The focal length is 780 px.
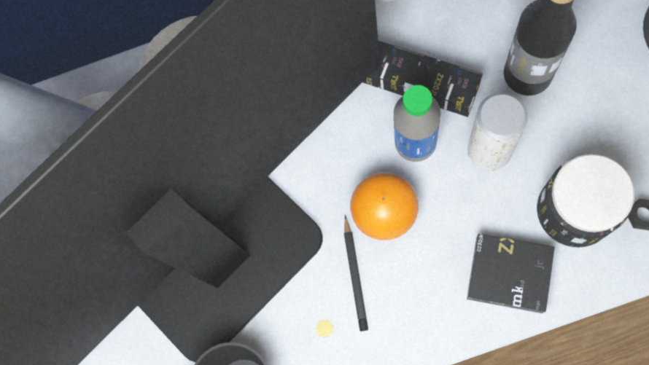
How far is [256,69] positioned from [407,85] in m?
0.334

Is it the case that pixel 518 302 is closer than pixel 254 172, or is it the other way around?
pixel 254 172

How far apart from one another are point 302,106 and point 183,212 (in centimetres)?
18.3

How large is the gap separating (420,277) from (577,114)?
27.5 cm

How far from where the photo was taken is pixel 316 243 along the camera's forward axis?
3.052ft

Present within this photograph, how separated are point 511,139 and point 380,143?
7.61 inches

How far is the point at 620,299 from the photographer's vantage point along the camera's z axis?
0.890 metres

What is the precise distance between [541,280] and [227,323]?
0.364 meters

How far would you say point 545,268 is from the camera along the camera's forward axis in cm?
87.8

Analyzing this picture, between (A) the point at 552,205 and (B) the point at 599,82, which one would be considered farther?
(B) the point at 599,82

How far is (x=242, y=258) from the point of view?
917mm

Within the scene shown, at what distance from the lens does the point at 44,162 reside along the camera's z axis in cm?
51.4

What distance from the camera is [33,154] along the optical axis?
100.5cm

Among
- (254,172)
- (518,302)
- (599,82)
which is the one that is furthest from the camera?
(599,82)

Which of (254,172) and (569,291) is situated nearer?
(254,172)

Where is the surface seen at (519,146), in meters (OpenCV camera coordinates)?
(0.235, -0.043, 0.944)

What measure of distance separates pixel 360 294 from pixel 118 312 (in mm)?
274

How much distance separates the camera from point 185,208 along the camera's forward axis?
0.674m

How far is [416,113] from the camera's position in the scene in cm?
81.1

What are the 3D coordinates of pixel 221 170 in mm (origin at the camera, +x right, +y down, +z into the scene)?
(-98, -12, 743)

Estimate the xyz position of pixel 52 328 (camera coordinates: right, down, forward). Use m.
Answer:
(-0.246, 0.132, 0.707)

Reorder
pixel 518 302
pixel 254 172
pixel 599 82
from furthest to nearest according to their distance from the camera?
pixel 599 82 > pixel 518 302 > pixel 254 172

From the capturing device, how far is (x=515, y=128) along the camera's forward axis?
81.2 centimetres
